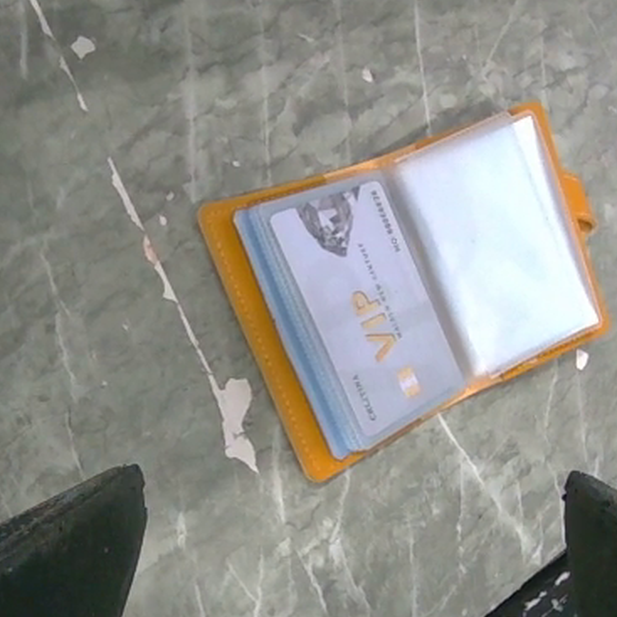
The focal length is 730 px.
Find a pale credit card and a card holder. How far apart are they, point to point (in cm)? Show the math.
Pale credit card: pixel (345, 251), depth: about 26.7 cm
Card holder: pixel (406, 268), depth: about 28.3 cm
Difference in the image plane: about 2.3 cm
Depth difference = 28.3 - 26.7 = 1.6 cm
Straight-line distance = sqrt(difference in the image plane^2 + depth difference^2) = sqrt(2.3^2 + 1.6^2) = 2.8 cm
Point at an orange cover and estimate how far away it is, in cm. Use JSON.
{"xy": [321, 466], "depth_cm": 26.0}
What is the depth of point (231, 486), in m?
0.251
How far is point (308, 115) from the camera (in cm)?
28.0
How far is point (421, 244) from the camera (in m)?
0.286
